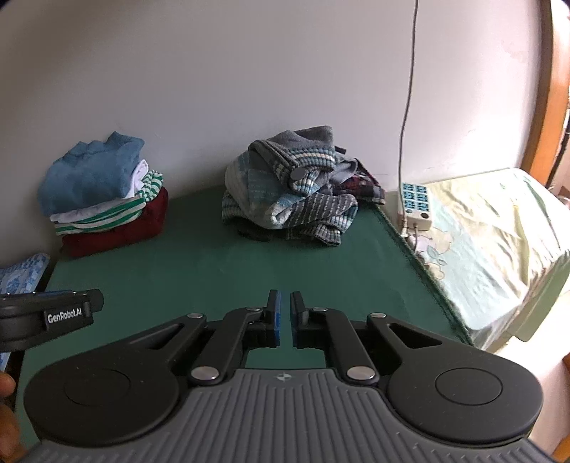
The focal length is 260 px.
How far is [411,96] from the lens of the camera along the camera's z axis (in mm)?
570

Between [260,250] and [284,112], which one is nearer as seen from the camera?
[260,250]

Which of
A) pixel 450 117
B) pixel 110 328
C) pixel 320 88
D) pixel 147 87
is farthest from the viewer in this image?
pixel 450 117

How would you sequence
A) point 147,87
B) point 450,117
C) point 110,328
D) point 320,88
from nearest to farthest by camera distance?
1. point 110,328
2. point 147,87
3. point 320,88
4. point 450,117

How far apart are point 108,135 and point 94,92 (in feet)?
0.385

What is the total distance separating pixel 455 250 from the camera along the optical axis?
1.784ft

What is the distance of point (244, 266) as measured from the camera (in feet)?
1.411

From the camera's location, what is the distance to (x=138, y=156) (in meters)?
0.480

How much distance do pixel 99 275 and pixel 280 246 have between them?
38.7 cm

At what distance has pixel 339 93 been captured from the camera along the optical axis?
55.2 cm

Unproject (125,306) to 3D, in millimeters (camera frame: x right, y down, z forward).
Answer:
(-278, 130, 384)

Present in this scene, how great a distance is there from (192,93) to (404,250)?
53.0 centimetres

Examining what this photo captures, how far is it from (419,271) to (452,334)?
117 millimetres

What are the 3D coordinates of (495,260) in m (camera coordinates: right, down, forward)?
(0.518, 0.073, 0.498)

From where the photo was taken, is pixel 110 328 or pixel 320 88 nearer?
pixel 110 328

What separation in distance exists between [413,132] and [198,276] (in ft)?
2.141

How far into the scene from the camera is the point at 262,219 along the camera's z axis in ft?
1.490

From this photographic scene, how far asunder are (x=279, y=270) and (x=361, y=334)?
33.1 cm

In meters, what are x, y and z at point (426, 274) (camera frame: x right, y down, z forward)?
(0.217, 0.067, 0.362)

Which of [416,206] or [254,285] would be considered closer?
[254,285]

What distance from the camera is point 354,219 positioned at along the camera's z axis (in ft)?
1.578

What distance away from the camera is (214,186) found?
649 mm

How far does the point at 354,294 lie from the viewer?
360 mm
